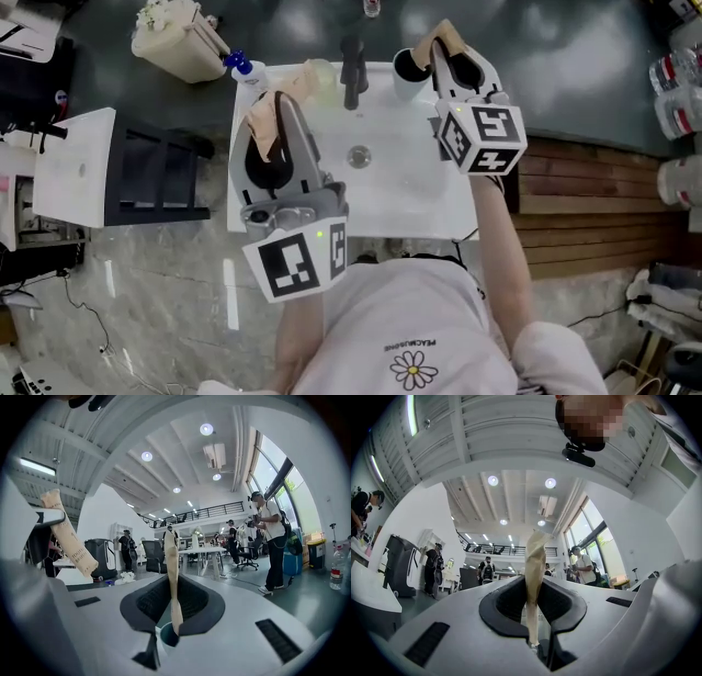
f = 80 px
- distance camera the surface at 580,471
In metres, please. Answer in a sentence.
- It's 1.06m away.
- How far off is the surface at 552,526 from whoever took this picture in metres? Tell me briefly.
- Somewhere near 7.58m.
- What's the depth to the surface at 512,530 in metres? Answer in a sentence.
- I'd estimate 7.51m.
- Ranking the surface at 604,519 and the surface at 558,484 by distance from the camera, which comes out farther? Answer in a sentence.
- It's the surface at 558,484.
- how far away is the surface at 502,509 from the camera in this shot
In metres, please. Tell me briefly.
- 6.59m, roughly.
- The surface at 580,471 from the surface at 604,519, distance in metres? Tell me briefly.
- ~2.18m
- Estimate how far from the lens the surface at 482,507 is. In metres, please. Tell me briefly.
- About 6.29m.
